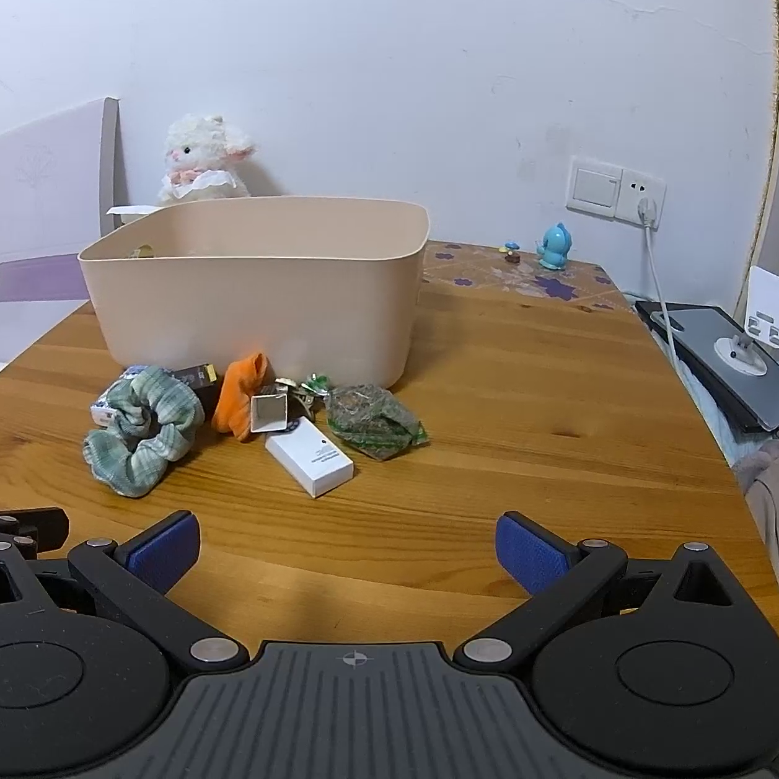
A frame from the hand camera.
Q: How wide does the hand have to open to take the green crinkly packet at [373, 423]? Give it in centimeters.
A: 4.6 centimeters
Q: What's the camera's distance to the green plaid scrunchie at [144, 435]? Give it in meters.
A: 0.315 meters
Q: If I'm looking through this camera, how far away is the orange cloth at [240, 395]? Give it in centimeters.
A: 32.6 centimeters
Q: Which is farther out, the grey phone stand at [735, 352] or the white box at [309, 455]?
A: The grey phone stand
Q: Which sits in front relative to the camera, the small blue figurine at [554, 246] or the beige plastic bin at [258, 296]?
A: The beige plastic bin
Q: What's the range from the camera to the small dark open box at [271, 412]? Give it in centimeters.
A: 30.8 centimeters
